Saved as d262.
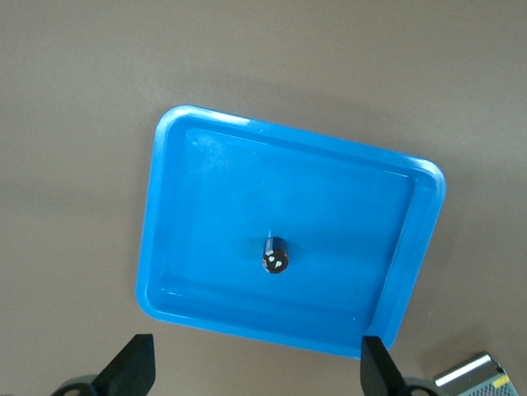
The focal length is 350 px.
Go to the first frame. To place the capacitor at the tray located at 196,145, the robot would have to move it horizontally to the left in the image.
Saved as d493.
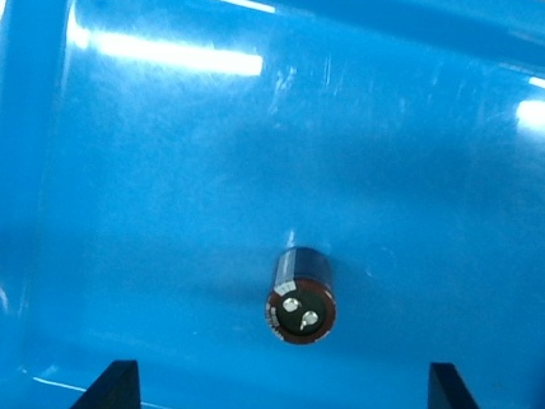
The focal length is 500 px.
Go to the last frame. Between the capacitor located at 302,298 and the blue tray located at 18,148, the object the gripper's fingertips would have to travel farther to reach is the blue tray.
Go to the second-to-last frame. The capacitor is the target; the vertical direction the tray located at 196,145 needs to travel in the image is down.
